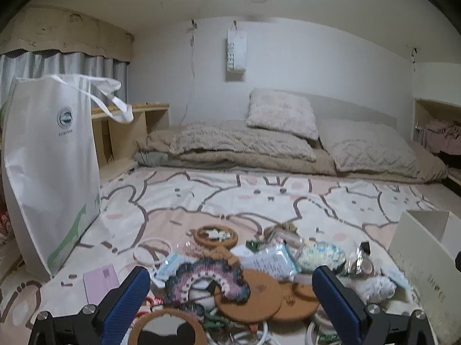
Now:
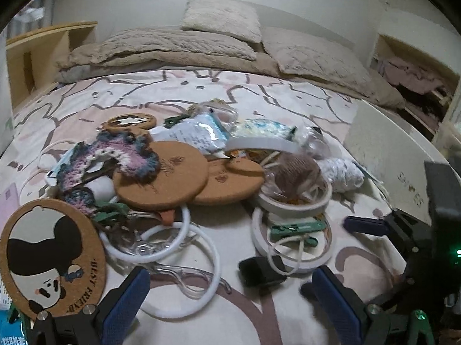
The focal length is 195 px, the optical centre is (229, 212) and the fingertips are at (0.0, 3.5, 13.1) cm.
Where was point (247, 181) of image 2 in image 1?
[308, 306]
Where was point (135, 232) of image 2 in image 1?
[230, 335]
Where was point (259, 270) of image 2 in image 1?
out of view
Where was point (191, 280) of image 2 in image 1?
out of view
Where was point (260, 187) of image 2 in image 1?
[316, 309]
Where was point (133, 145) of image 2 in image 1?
[230, 273]
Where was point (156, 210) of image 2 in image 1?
[246, 323]
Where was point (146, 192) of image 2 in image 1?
[240, 310]
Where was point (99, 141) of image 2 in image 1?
[202, 263]
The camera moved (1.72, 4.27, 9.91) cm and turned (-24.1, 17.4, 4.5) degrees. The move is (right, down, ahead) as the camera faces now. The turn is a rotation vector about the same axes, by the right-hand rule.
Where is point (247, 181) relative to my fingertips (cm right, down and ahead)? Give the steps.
Same point in image 1: (308, 306)
Lens distortion: too large to triangulate
Depth by eye: about 18.1 cm
Right of the camera = (x - centre x) * depth / focal length = (247 - 229) * 18.1 / 195 = 1.7 cm
Down from the camera = (y - centre y) * depth / focal length = (181 - 212) * 18.1 / 195 = -2.9 cm
From the fingertips = (right, down, depth) - fingertips = (1.7, -2.9, 18.1) - (0.0, 3.5, 13.1) = (1.7, -6.4, 5.0) cm
Is that point where the fingertips would close? no
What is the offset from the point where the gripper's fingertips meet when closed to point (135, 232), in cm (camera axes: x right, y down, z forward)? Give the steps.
Same point in image 1: (230, 335)
Lens distortion: too large to triangulate
Depth by eye: about 14.7 cm
Right of the camera: about -7.8 cm
Down from the camera: about 1.7 cm
From the fingertips = (right, down, depth) - fingertips = (-7.8, 1.7, 14.7) - (0.0, 3.5, 13.1) = (-7.8, -1.8, 1.6) cm
Is that point where the fingertips would close? no
